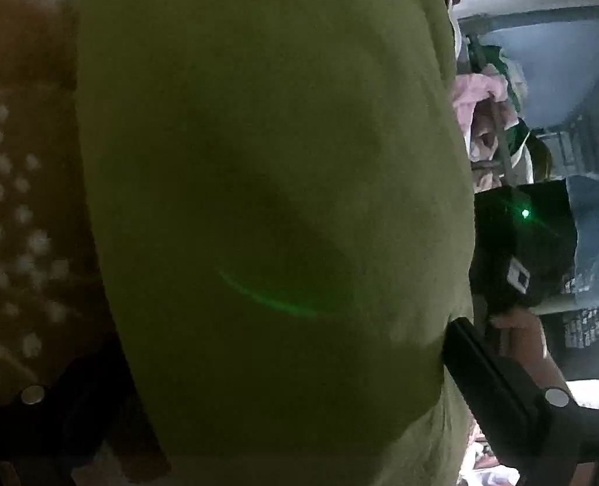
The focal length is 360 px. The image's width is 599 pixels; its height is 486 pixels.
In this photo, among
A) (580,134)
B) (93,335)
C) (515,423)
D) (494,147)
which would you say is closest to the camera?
(515,423)

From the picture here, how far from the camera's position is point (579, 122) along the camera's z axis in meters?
1.498

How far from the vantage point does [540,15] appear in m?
0.721

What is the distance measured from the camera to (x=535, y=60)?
3.313 ft

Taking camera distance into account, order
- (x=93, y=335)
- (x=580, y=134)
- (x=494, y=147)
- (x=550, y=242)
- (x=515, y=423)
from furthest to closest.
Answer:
(x=580, y=134)
(x=494, y=147)
(x=550, y=242)
(x=93, y=335)
(x=515, y=423)

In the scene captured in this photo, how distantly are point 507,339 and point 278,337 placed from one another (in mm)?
267

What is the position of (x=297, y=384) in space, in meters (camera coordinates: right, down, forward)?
(0.000, 0.033, 0.079)

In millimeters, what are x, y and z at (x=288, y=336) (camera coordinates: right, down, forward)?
(-2, 21, 78)

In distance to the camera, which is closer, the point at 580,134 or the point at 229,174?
the point at 229,174

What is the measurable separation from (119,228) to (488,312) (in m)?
0.300

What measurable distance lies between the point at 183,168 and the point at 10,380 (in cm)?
7.9

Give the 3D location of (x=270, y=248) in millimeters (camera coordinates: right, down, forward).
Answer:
(-6, 1, 76)

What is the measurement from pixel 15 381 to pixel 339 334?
0.091 meters

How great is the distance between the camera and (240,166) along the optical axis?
72 mm

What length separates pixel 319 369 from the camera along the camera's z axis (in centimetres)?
8.0

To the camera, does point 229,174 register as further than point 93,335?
No

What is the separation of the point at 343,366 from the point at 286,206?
0.040m

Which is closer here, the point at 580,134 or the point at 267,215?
the point at 267,215

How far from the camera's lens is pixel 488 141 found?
0.867 metres

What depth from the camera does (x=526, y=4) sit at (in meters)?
0.716

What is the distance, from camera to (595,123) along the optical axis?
1360 mm

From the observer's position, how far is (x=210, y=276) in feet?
0.241

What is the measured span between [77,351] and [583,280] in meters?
1.094
